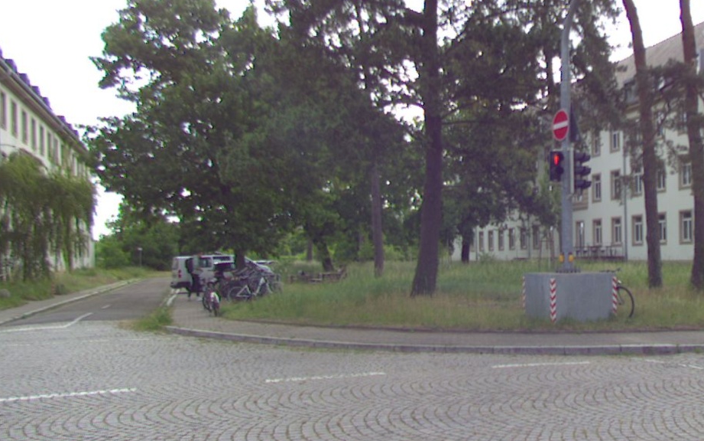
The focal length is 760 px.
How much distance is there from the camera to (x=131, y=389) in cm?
969

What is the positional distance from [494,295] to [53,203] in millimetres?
27713

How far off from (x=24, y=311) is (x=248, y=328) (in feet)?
51.0

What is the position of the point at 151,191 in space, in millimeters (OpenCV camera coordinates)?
(-7599, -1083, 31871)

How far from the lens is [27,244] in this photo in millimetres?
42083

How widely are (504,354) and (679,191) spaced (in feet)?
131

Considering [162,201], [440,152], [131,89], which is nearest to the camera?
[440,152]

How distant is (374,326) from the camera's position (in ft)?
52.1

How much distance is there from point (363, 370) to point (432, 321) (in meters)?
5.13

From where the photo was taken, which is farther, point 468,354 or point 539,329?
point 539,329

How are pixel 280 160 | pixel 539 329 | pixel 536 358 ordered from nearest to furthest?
pixel 536 358 < pixel 539 329 < pixel 280 160

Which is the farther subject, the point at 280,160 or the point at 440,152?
the point at 440,152

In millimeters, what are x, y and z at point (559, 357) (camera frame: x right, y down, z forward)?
(3350, 2146, 11906)

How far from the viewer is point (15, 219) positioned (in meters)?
41.4

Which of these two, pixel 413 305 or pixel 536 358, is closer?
pixel 536 358

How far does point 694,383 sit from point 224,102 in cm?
2513

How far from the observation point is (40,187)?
42.1 m

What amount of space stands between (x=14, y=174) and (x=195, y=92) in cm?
1183

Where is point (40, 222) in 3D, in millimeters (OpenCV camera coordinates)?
(-15504, 188, 42661)

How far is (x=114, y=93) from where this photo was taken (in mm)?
34819

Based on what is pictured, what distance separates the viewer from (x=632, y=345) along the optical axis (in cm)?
1218

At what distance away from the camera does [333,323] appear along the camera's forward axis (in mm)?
16893

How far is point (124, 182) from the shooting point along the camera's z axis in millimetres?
33366
